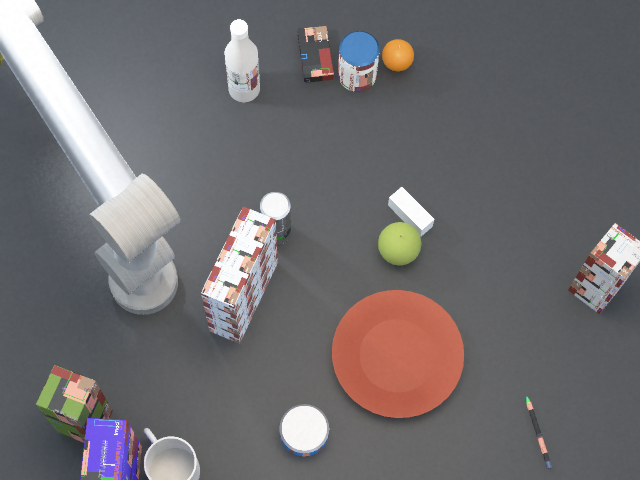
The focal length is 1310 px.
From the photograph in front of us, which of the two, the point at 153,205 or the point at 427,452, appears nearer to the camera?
the point at 153,205

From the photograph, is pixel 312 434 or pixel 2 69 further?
pixel 2 69

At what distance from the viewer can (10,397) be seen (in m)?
2.281

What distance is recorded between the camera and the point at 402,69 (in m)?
2.487

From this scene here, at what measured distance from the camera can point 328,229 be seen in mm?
2399

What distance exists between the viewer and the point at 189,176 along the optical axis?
243.2 centimetres

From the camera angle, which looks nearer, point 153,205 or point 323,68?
point 153,205

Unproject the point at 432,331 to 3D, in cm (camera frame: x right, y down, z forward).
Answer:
(19.9, 16.2, 232.6)

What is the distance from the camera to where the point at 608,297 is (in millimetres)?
2266

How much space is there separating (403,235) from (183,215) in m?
0.408

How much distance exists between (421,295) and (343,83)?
445 millimetres

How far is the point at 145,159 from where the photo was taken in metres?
2.443

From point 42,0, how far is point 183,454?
0.942m

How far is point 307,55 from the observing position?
2499 millimetres

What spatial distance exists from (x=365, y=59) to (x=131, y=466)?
2.763 ft

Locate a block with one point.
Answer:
(410,211)

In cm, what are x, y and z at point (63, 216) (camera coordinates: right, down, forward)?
(-46.9, -4.3, 240.1)

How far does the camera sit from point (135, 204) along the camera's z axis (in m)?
1.917
